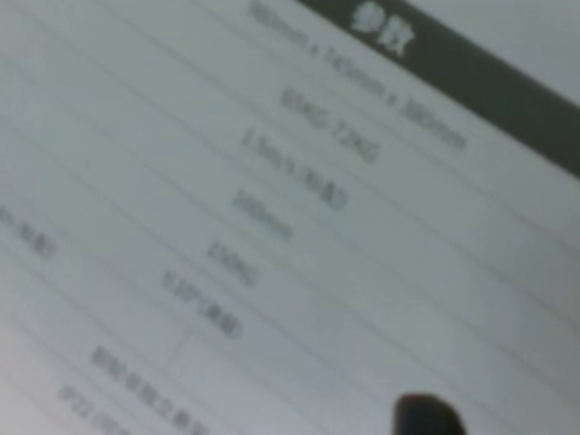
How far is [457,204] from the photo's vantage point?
150 millimetres

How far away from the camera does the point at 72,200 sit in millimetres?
170

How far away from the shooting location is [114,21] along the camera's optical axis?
16.9cm

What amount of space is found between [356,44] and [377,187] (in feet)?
0.071

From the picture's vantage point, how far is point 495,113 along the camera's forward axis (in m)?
0.150

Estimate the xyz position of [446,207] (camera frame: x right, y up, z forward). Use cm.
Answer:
(2.2, 0.1, 15.1)

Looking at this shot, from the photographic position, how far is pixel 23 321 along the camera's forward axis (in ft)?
0.565

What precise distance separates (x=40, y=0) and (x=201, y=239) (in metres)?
0.050

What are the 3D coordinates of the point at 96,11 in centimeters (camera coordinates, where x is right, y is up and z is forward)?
(-3.1, 3.4, 17.1)

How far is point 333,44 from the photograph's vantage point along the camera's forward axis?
6.20 inches

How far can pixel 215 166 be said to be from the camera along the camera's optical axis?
0.532 ft

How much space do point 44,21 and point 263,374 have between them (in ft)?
0.225

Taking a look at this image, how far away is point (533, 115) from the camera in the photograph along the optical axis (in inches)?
5.83

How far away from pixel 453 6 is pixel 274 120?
0.031 m

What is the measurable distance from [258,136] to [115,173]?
2.5 centimetres

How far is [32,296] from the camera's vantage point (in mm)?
172

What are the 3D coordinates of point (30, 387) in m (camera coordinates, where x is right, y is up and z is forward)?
(-0.042, -0.027, 0.171)

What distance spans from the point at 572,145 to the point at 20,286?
90 millimetres
